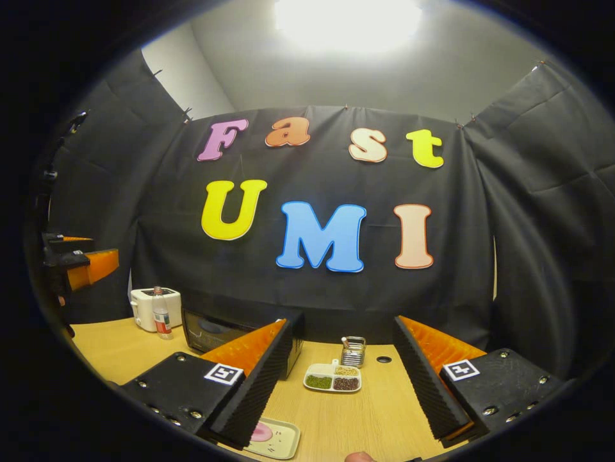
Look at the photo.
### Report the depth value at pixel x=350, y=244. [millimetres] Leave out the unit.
743

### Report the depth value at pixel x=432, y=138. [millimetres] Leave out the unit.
816

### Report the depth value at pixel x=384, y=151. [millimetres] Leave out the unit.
831

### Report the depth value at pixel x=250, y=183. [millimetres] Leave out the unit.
891

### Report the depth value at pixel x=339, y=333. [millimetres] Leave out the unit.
692

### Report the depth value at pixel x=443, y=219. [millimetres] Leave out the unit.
708

